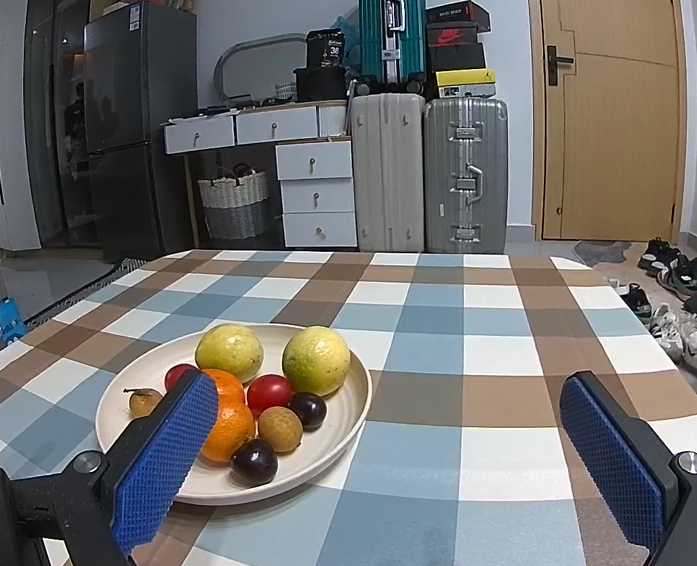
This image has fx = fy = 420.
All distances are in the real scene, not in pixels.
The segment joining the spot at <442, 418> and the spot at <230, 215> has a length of 180.9 cm.
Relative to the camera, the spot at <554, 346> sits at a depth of 33.9 cm.
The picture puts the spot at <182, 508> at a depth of 20.3 cm.
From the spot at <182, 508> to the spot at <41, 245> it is 323.6 cm.
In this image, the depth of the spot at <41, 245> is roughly 250.9 cm.
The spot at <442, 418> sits 27.1 cm from the camera.
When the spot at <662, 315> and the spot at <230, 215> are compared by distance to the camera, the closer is the spot at <662, 315>.
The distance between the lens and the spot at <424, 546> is 17.6 cm.
